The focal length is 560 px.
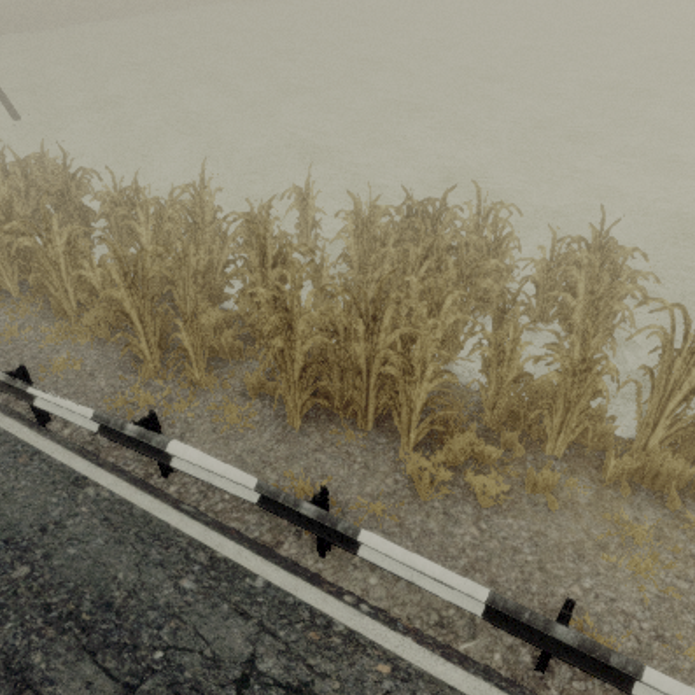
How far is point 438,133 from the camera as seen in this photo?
60.0 feet

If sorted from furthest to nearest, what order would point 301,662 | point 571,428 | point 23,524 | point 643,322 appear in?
1. point 643,322
2. point 571,428
3. point 23,524
4. point 301,662

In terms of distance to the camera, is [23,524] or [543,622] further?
[23,524]

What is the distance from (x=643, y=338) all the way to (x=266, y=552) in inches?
268

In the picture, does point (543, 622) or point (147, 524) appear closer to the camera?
point (543, 622)

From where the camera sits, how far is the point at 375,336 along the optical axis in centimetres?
582

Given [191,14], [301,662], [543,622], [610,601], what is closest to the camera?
[543,622]

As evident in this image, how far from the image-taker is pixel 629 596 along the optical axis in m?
4.92

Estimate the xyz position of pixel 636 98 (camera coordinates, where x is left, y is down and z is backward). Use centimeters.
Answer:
(-982, -843, -2089)

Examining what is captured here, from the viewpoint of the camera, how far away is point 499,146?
17.1m

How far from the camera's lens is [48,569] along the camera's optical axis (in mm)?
4799

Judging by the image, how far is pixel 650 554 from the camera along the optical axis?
527 centimetres

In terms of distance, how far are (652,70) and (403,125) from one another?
38.9ft

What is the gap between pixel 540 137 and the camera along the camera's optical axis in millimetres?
17694

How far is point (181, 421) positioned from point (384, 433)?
8.18ft

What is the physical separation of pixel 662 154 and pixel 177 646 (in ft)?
55.8

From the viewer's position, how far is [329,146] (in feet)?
57.6

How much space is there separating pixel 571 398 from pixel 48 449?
574 centimetres

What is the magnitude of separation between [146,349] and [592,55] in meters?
27.0

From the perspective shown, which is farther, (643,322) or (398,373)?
(643,322)

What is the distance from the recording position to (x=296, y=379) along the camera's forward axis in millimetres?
6180

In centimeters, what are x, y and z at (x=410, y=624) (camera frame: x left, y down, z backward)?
(-53, 235, -462)

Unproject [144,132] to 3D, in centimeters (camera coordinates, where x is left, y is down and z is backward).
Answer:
(701, -730, -1937)
